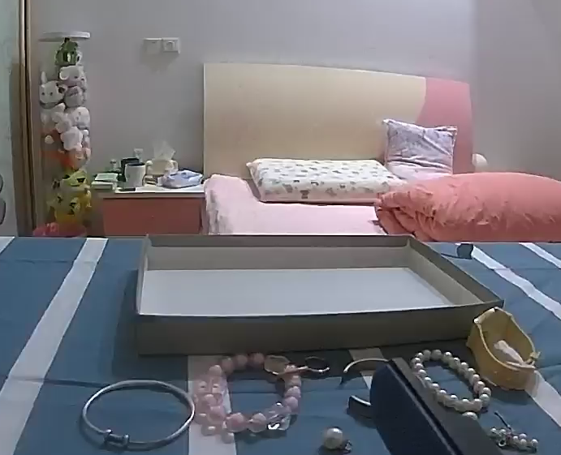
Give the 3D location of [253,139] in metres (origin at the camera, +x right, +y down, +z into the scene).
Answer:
(-0.124, -0.426, 2.415)

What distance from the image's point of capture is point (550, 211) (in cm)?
145.0

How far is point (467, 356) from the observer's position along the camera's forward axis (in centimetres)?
39.9

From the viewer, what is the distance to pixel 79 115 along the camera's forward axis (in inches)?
82.80

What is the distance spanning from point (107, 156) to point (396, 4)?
5.679ft

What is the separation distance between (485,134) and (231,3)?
1605 mm

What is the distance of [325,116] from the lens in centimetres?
245.7

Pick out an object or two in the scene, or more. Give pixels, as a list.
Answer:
- silver bangle [138, 414]

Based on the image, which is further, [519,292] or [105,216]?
[105,216]

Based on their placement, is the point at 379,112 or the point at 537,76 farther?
the point at 537,76

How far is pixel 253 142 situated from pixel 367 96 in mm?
637

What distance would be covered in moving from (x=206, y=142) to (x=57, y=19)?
0.976 metres

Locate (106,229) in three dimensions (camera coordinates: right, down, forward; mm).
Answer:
(-765, 7, 2118)

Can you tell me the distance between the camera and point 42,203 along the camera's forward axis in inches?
89.40

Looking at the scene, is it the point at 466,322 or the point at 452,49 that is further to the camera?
the point at 452,49

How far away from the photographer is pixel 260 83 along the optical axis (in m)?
2.369

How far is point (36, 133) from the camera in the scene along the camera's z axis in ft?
7.293

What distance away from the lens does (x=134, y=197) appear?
2.099 metres
